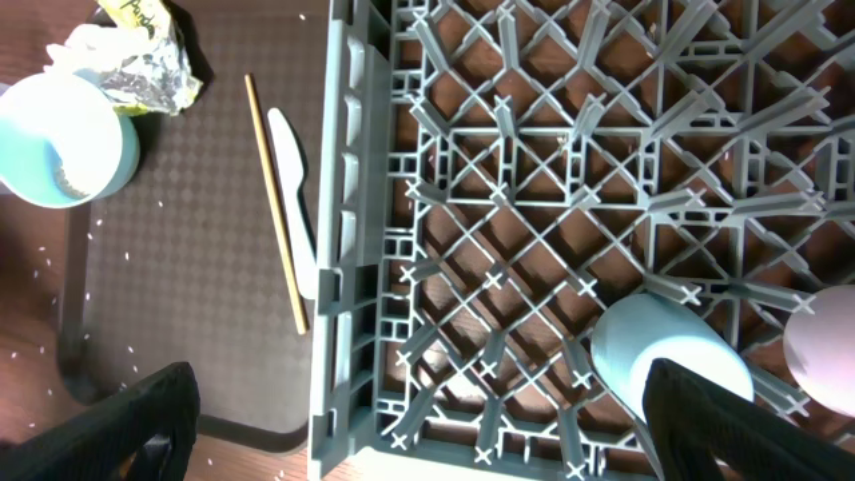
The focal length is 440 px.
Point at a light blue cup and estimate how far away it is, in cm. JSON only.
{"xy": [70, 144], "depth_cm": 41.0}
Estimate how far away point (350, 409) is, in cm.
33.0
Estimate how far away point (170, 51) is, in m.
0.40
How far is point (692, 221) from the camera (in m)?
0.30
